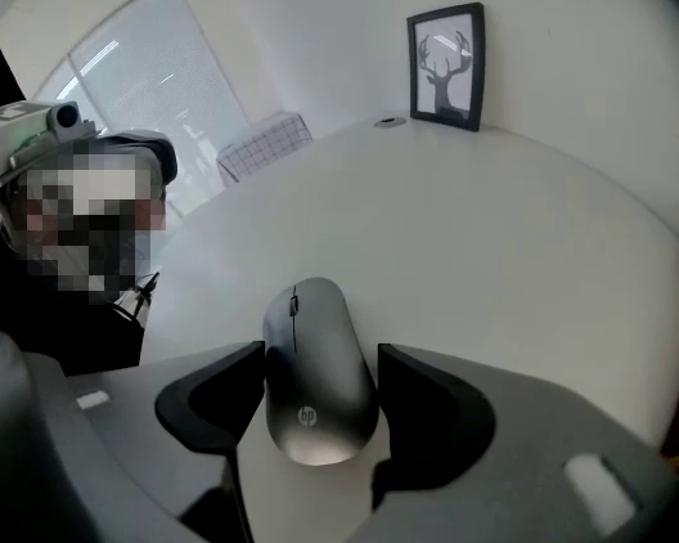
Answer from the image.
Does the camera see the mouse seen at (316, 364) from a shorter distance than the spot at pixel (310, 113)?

Yes.

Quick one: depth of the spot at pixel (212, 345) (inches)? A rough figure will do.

6 in.

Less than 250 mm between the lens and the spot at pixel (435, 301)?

Yes.

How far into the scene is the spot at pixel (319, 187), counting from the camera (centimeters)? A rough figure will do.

25 cm.

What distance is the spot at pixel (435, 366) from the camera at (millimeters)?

67 mm.

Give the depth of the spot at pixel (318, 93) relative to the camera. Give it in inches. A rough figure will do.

27 in.

